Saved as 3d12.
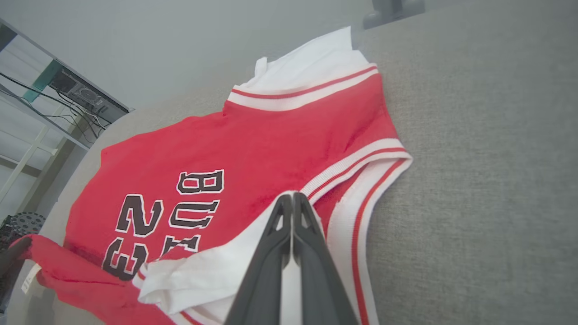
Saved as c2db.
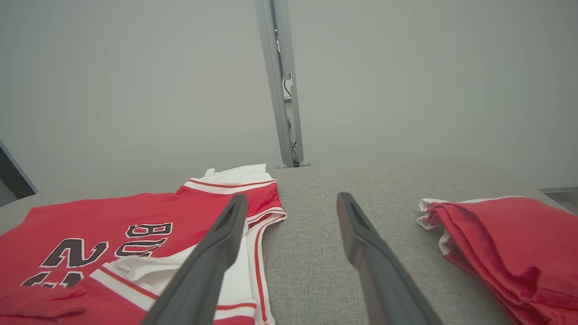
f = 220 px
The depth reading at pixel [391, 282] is 0.064 m.
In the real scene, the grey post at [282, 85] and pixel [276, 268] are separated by 0.544 m, point to point.
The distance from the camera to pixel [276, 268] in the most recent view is 0.213 m.
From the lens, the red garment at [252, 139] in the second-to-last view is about 0.203 m away.
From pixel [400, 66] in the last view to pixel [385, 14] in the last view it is 0.126 m.
